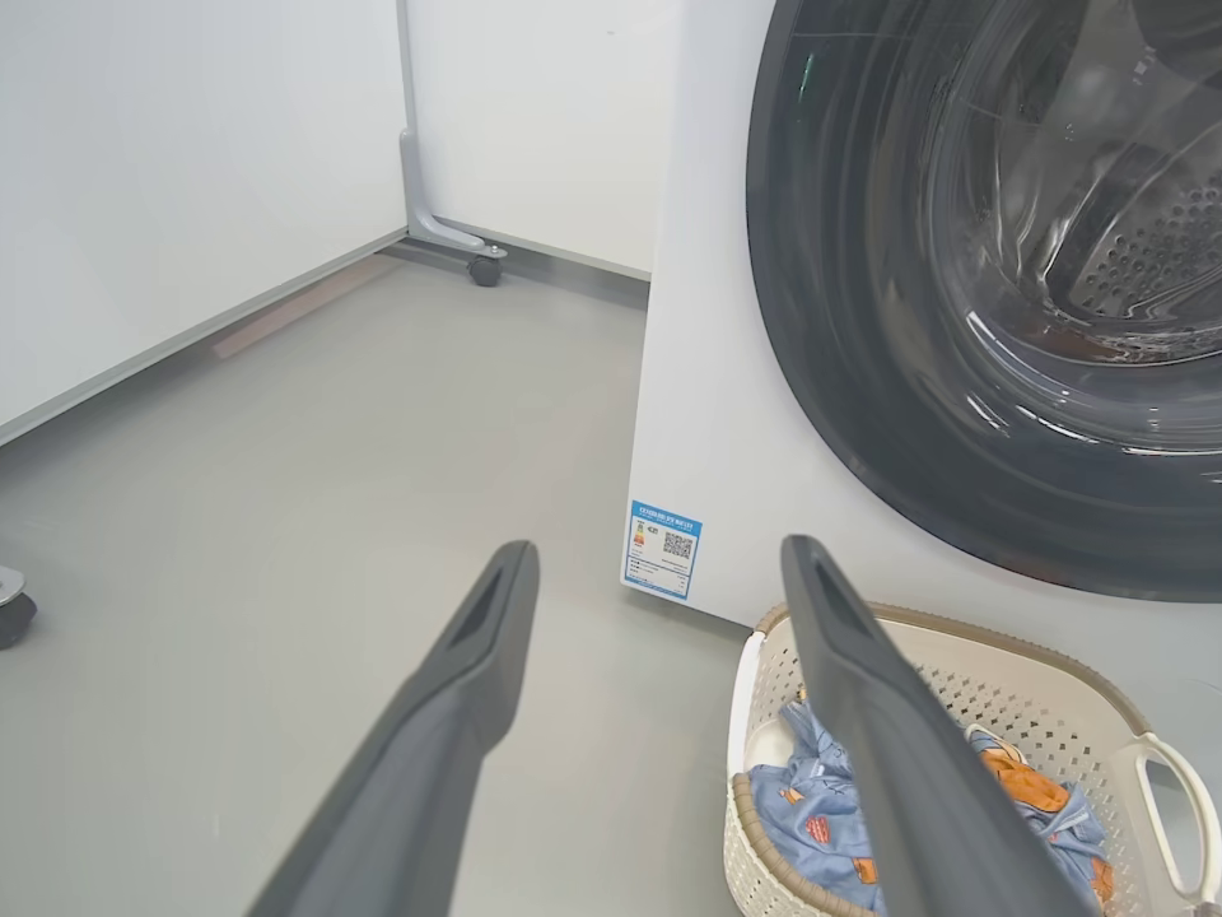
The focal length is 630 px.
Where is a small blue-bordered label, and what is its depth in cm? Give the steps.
Pixel: (663, 549)
Edge pixels: (626, 544), (694, 558)
Apparent size = √((694 − 626)² + (558 − 544)²) = 69 px
Real size ≈ 5.9 cm
Distance from the camera = focal length × real size / apparent size = 630 × 5.9 / 69 = 53.9 cm
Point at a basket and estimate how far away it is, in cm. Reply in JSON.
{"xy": [1031, 715], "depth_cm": 45.9}
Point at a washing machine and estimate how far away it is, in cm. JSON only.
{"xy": [699, 317], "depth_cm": 39.1}
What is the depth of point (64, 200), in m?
0.613
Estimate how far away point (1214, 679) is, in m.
0.441
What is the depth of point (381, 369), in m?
0.881
